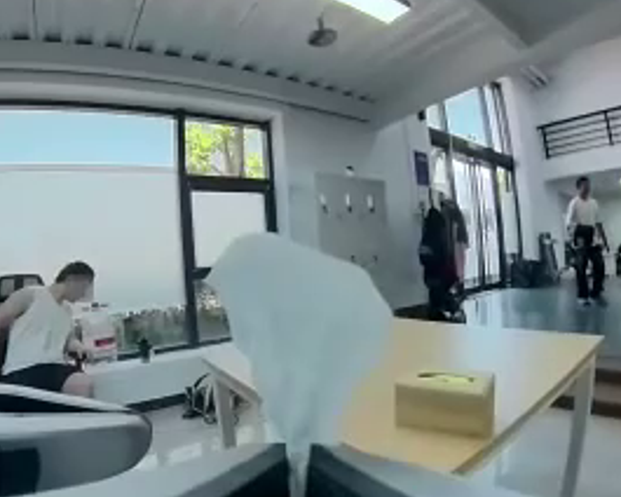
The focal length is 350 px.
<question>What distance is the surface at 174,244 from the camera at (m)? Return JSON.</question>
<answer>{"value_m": 2.72}</answer>
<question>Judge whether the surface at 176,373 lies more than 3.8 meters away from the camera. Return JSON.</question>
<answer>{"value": false}</answer>
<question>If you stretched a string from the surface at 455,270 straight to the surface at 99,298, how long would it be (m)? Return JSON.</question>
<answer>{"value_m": 3.23}</answer>
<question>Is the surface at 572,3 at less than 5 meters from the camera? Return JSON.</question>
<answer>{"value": true}</answer>
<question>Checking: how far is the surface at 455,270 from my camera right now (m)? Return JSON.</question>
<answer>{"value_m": 3.45}</answer>
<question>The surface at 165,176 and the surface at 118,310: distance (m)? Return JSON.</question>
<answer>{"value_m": 1.12}</answer>
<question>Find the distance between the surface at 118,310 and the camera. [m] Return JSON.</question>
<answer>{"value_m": 2.45}</answer>
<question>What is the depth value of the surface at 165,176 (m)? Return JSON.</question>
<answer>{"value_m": 2.71}</answer>
